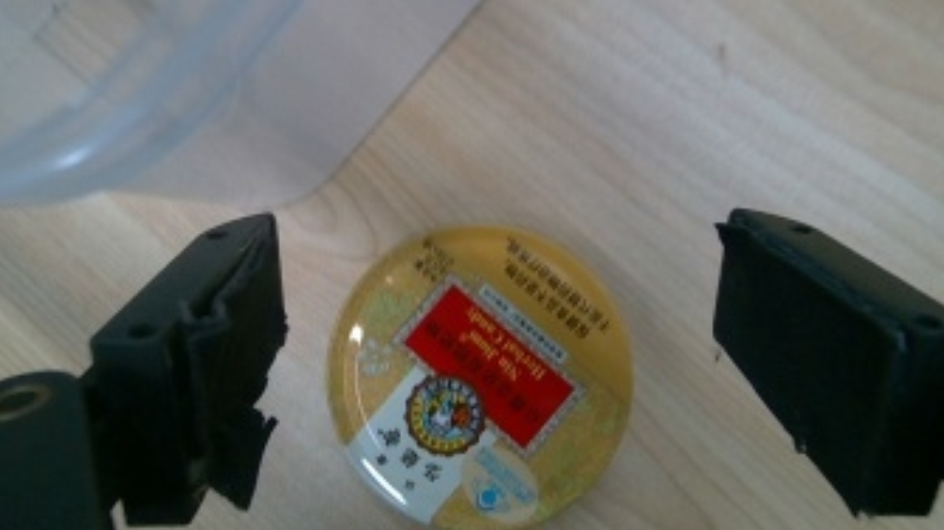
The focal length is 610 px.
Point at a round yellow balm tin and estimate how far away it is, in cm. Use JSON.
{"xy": [483, 373], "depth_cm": 13.8}
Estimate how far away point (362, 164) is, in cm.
16.6
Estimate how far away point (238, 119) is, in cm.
16.9
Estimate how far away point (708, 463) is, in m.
0.155
